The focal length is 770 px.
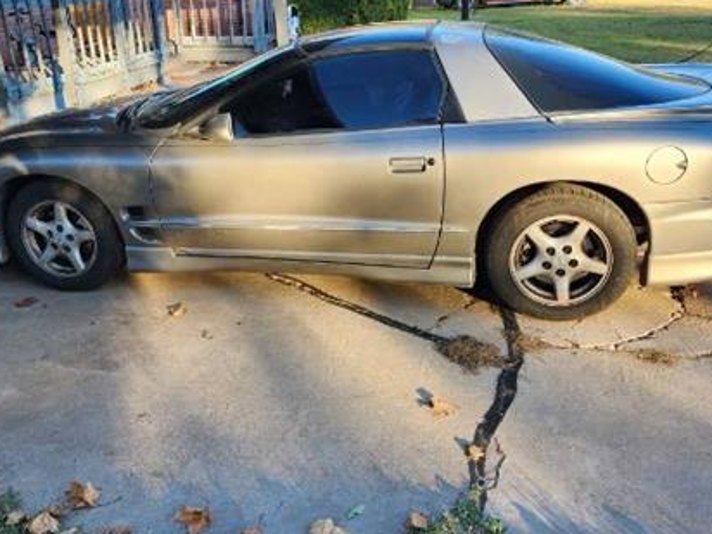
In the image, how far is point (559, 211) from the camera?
12.9 feet

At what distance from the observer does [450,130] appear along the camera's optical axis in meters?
3.95

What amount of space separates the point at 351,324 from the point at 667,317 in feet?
5.66

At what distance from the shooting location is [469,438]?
3.22 m

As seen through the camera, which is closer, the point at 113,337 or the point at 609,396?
the point at 609,396

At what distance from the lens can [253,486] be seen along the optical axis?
2934mm

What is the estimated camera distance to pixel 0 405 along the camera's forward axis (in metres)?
3.51

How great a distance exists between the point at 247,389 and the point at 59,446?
874 mm

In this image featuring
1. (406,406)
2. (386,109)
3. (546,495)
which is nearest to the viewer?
(546,495)

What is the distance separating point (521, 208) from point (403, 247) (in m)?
0.64

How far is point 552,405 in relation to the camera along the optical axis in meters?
3.44

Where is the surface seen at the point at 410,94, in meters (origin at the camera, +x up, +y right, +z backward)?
(0.91, 0.28, -4.07)

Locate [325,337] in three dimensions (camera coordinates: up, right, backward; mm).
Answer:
(-381, -163, -4106)

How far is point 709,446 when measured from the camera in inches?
123

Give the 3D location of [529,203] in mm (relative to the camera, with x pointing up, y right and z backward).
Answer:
(326, 889, -3966)

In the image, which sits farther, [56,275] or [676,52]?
[676,52]

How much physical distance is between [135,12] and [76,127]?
7.86 metres

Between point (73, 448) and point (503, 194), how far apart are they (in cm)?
237

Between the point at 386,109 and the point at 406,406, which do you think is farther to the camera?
the point at 386,109

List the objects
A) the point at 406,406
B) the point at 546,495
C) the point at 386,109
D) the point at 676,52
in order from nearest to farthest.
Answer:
the point at 546,495 → the point at 406,406 → the point at 386,109 → the point at 676,52

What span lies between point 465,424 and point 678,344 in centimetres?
134

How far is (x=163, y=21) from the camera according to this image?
12.4 m

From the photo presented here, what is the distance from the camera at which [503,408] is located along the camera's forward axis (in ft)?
11.2
